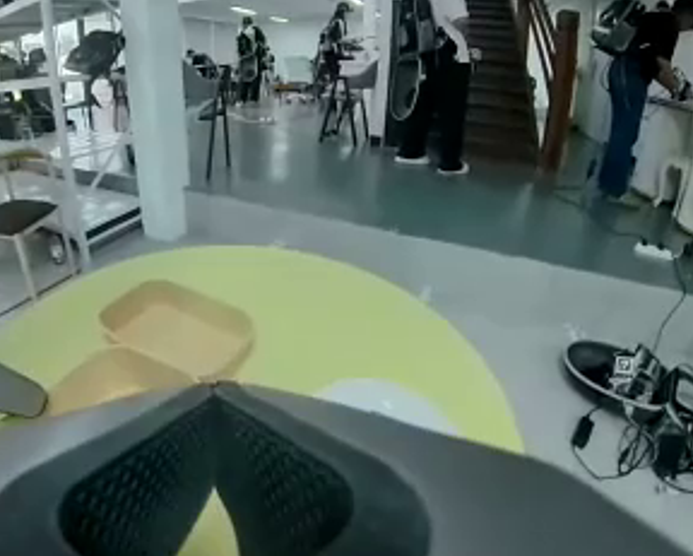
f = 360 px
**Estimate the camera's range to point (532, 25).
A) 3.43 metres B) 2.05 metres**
A

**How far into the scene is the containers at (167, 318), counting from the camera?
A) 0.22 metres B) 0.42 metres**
B

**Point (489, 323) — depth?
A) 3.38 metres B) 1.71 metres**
B

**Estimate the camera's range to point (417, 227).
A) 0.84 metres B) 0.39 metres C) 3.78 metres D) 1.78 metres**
D

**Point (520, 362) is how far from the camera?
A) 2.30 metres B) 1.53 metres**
B

